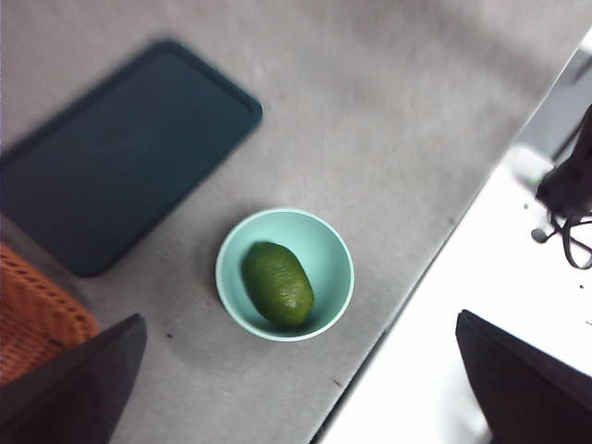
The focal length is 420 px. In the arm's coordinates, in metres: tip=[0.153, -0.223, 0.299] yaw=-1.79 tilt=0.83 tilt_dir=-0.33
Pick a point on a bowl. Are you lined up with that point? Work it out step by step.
Bowl: pixel (333, 251)
Going straight down, the gripper lands at: (268, 397)
Offset right in the picture ~ 0.055 m
Offset up in the picture ~ 0.125 m
Picture right, in the arm's axes = (cos(yaw), sin(yaw)) = (cos(-1.79), sin(-1.79)) = (-0.217, -0.976)
Picture up, in the arm's axes = (-sin(yaw), cos(yaw)) = (0.976, -0.217)
Move = offset right * picture right + offset up * picture up = 0.055 * (-0.217, -0.976) + 0.125 * (0.976, -0.217) = (0.110, -0.081) m
New position = tip + move = (0.153, -0.223) + (0.110, -0.081) = (0.263, -0.304) m
Length of the move = sqrt(0.110**2 + (-0.081)**2) = 0.137 m
Lined up (within 0.02 m)? 0.137 >= 0.02, so no
